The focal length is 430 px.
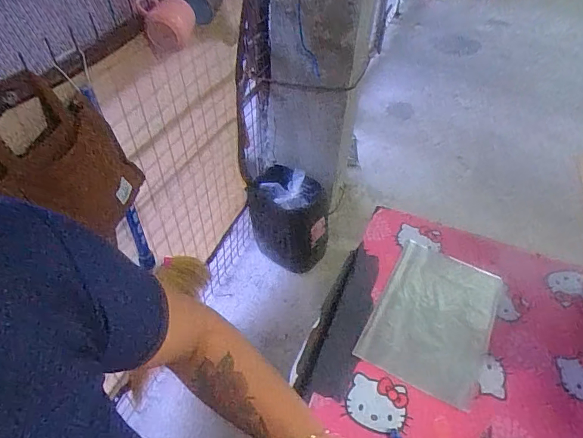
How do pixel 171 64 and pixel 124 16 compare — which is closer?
pixel 124 16

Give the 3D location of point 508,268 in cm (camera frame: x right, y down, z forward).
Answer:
(38.4, 8.8, 76.1)

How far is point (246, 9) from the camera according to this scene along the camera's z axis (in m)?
1.453

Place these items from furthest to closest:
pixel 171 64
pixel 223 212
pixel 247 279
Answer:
pixel 247 279 → pixel 223 212 → pixel 171 64

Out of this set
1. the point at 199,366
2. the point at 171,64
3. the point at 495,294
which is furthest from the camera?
the point at 171,64

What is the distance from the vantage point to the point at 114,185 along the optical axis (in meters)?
0.783

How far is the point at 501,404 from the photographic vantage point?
0.587 m

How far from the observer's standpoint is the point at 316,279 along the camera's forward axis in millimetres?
1796

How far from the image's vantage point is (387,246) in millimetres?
779

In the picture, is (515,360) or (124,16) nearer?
(515,360)

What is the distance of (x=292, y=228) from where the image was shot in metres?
1.792

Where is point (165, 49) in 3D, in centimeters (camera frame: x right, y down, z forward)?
(-28.8, -38.8, 98.0)

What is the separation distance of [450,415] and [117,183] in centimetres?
66.3

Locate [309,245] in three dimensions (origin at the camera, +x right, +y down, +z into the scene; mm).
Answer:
(76, 110, 1786)

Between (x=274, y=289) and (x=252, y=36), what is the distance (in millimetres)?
1000

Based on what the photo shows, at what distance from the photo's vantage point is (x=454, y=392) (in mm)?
593

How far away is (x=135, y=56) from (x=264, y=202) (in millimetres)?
909

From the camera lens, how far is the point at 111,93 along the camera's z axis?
95.3 centimetres

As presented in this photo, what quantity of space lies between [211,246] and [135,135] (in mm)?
635

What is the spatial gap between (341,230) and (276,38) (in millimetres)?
1015

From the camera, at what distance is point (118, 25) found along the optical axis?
876mm

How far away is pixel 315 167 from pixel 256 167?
0.280 metres

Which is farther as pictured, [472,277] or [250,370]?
[472,277]
